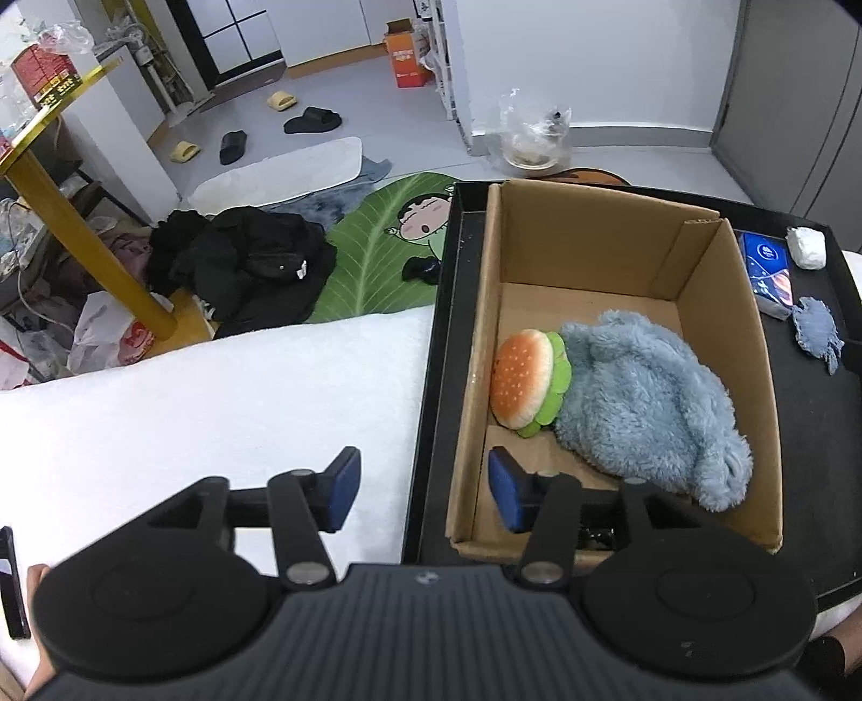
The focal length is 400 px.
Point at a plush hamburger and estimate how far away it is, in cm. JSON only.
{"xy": [531, 376], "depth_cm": 20.5}
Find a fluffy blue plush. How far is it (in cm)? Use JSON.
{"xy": [641, 410], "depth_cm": 16.3}
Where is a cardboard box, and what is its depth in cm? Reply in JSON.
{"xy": [567, 252], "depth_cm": 25.0}
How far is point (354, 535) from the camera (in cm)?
22.7
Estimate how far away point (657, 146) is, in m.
1.02
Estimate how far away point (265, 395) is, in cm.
28.2
